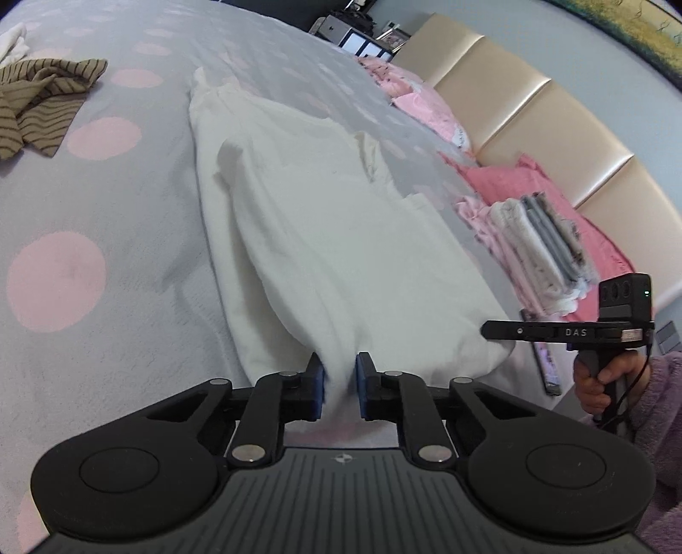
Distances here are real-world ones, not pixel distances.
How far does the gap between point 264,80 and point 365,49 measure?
147.3 cm

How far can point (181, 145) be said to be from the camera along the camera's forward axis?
25.4 centimetres

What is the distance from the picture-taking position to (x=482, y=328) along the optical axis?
0.277 metres

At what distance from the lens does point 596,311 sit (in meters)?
0.637

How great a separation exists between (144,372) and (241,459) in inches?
4.83

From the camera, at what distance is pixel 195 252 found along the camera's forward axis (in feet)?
0.671

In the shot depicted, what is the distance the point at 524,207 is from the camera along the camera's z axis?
0.529 metres

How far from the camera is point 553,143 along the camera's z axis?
0.916 metres

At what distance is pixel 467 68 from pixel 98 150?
1563 mm

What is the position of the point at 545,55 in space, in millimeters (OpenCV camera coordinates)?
(921, -1040, 937)

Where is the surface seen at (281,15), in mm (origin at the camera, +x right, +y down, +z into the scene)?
(-448, -1967, 1687)

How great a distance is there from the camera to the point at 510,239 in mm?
551

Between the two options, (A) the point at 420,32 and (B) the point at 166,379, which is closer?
(B) the point at 166,379

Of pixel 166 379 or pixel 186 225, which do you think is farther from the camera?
pixel 186 225

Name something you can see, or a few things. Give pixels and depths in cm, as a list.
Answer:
- dotted bed cover (127,272): 16.5 cm

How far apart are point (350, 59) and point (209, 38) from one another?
93.4 cm

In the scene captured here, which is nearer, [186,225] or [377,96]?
[186,225]

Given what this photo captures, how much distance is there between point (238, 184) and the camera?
194 millimetres
